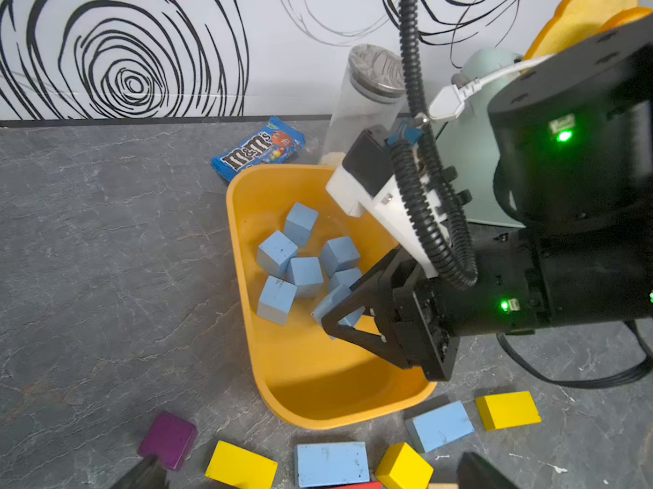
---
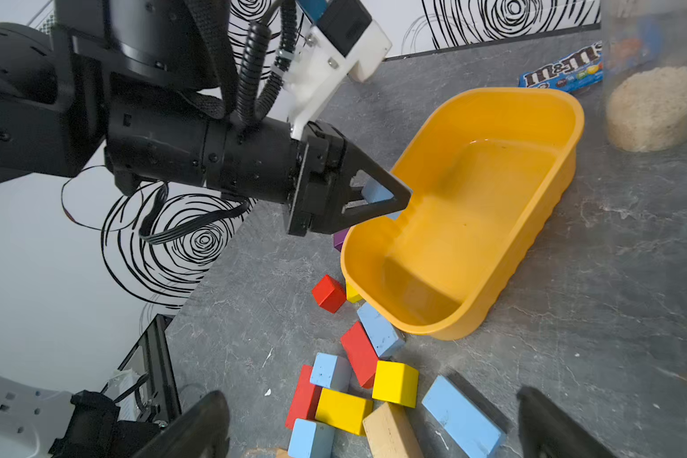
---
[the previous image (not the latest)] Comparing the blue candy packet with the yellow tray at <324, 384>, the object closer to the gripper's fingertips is the yellow tray.
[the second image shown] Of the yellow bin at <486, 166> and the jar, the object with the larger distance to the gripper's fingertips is the yellow bin.
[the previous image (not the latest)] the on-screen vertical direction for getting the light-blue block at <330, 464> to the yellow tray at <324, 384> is up
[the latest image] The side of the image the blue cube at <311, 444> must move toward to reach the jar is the right.
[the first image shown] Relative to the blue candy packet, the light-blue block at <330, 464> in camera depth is closer.
